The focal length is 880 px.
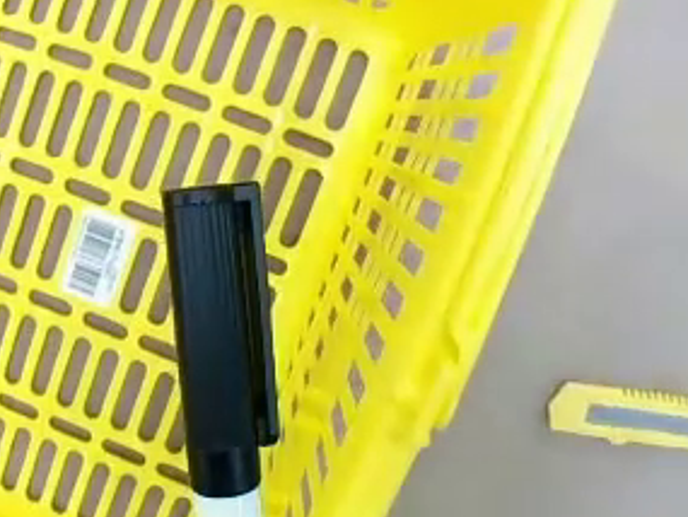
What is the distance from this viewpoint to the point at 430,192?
23.2 cm

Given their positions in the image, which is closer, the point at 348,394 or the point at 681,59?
the point at 348,394

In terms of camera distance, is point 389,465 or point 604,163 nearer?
point 389,465

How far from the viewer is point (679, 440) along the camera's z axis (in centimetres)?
37.7

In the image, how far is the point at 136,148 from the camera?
0.37 meters

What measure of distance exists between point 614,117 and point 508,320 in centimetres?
10.1

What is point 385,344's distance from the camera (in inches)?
8.27

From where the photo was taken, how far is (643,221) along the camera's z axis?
1.230ft

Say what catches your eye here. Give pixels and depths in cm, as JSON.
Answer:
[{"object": "marker", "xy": [230, 491], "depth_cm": 13.2}]

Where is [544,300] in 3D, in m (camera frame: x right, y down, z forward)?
(0.089, 0.017, 0.380)

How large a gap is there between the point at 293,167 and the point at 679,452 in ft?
0.73

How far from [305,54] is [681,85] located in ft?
0.55

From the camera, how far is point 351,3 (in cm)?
34.2

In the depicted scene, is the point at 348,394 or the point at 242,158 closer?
the point at 348,394

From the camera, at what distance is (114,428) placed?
383 mm

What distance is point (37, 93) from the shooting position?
36.9 centimetres

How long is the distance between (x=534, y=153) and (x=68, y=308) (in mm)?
262

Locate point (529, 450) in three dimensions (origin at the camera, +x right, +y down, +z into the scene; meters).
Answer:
(0.087, 0.085, 0.389)
